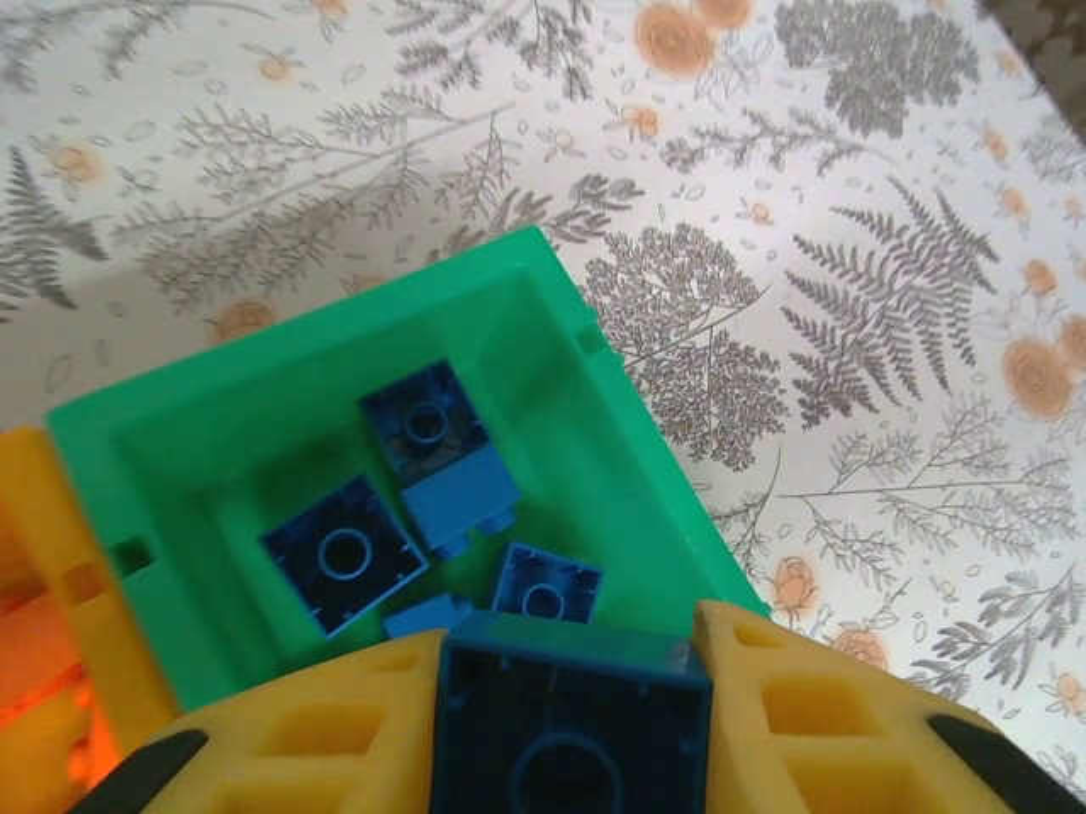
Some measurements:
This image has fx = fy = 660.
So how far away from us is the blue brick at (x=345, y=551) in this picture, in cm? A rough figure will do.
17 centimetres
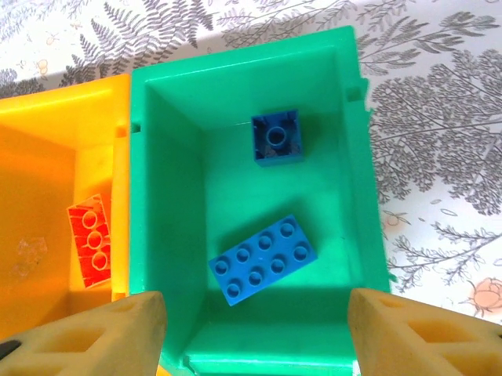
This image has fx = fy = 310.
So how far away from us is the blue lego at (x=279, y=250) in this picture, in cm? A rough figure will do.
19 centimetres
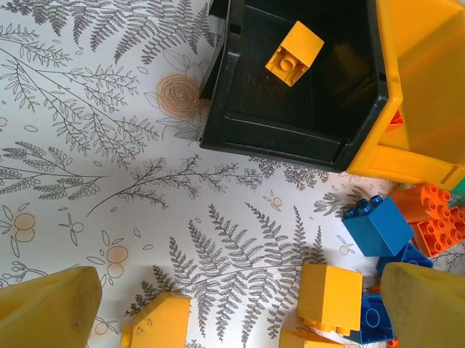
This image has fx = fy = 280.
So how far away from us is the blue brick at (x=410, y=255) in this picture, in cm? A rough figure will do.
24 centimetres
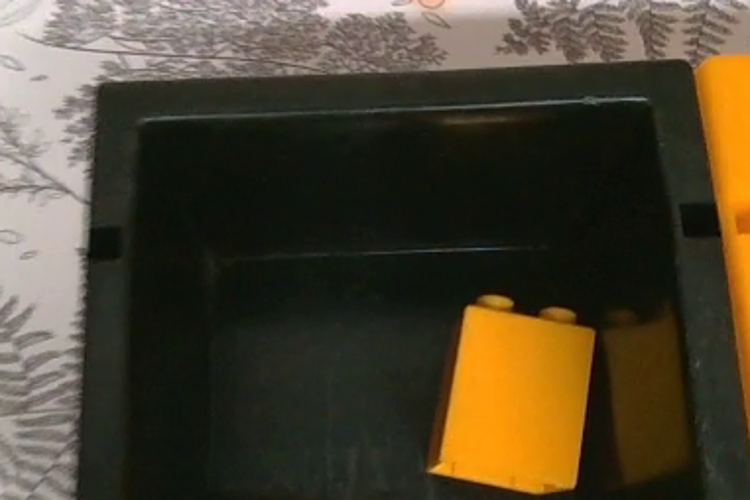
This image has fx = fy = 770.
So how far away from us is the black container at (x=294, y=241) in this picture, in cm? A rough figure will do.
21 centimetres
